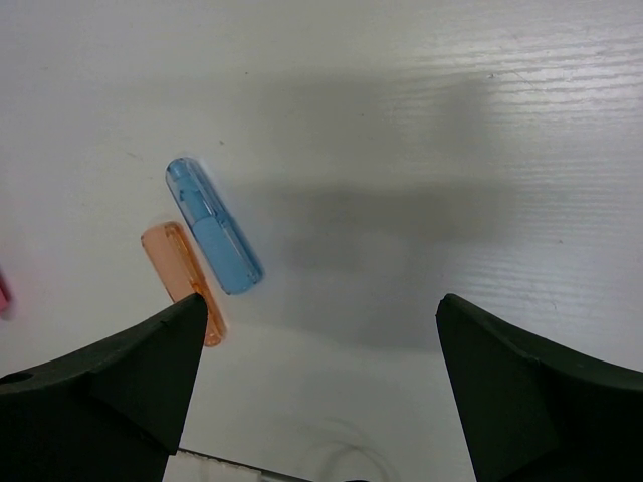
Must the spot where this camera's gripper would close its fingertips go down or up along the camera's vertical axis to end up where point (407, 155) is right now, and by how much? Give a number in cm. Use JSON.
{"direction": "up", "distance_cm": 6.5}

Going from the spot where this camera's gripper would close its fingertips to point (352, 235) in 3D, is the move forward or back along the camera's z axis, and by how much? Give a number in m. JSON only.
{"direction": "forward", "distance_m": 0.063}

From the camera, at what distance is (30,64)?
239 mm

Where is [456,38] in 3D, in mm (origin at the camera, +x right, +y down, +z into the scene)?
(55, -89, 168)

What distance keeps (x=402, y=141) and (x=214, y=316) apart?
0.159 m

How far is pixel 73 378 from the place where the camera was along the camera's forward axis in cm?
7.4

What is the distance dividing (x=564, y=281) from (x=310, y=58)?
6.34 inches

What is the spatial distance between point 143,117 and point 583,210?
23.4 cm

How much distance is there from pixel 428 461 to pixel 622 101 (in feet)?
0.717

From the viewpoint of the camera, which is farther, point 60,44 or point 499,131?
point 60,44

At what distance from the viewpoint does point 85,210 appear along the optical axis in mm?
263

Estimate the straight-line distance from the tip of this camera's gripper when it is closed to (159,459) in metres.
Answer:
0.071

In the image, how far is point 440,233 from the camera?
7.75 inches

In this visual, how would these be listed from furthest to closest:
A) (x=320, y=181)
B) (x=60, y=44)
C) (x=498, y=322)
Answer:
1. (x=60, y=44)
2. (x=320, y=181)
3. (x=498, y=322)

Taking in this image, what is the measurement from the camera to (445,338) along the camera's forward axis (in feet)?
0.459

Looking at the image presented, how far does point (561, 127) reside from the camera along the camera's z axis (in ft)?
0.547

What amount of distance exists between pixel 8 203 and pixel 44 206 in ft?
0.115

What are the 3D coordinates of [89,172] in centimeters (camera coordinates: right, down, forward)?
(-15.4, -4.7, 25.2)

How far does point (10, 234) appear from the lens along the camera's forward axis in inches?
11.58

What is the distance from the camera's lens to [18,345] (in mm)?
336

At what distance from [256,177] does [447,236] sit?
0.106 m

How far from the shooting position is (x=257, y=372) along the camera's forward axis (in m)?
0.263

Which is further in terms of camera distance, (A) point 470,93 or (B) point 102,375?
(A) point 470,93

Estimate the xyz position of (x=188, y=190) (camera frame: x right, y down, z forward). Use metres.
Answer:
(-0.079, -0.031, 0.221)

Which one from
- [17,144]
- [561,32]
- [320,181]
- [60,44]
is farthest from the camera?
[17,144]

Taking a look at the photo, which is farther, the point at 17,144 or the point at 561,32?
the point at 17,144

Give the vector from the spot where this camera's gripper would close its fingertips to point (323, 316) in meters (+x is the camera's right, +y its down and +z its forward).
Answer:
(-0.001, 0.020, 0.084)
